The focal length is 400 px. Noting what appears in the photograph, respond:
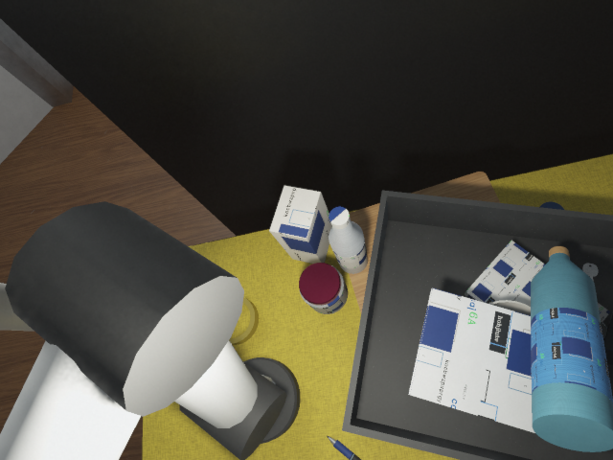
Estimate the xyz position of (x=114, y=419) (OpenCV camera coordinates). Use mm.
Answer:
(-133, 131, 281)

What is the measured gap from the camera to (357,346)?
626 millimetres

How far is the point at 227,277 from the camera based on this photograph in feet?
0.917

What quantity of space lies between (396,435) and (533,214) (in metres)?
0.418

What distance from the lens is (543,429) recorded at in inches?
18.76

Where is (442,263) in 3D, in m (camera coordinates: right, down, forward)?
(0.266, 0.064, 0.760)

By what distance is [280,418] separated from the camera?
69.3 cm

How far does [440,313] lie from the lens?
0.610 m

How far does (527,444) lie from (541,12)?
32.13 inches

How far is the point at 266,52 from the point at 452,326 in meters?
0.617

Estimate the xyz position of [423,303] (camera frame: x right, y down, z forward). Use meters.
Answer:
(0.223, 0.139, 0.741)

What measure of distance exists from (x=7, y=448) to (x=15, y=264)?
12.4 cm

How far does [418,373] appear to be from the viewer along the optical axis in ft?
1.928

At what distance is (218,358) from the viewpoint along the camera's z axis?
383mm

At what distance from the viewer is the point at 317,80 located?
0.880 meters

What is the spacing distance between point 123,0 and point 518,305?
0.816 metres

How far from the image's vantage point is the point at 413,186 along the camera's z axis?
1431mm

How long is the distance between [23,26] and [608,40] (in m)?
1.189
